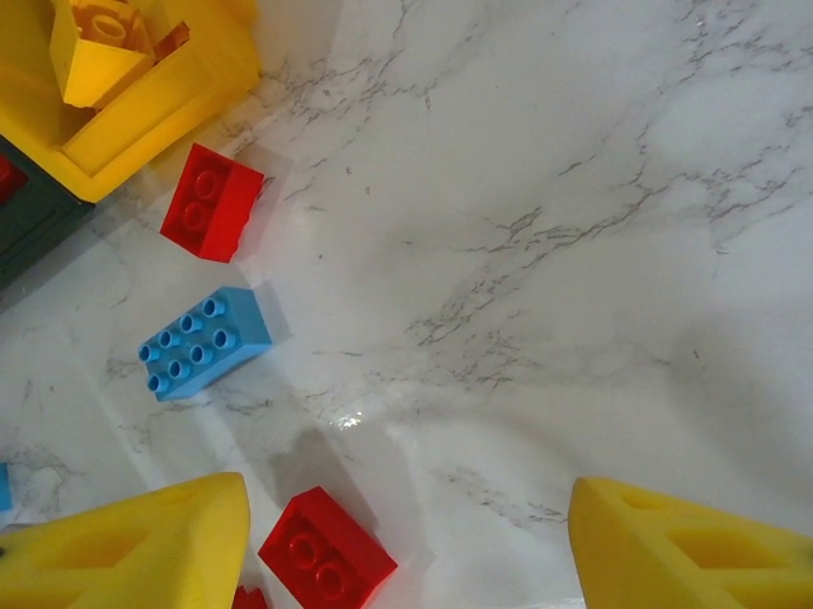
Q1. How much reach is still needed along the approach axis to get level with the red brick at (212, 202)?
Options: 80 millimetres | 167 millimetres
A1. 167 millimetres

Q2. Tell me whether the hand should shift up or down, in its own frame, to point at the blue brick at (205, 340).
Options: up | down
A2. down

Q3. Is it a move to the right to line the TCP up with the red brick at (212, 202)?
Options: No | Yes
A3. No

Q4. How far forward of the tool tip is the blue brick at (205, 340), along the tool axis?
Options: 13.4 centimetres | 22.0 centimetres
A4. 13.4 centimetres

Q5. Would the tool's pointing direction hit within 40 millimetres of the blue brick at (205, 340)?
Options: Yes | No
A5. No

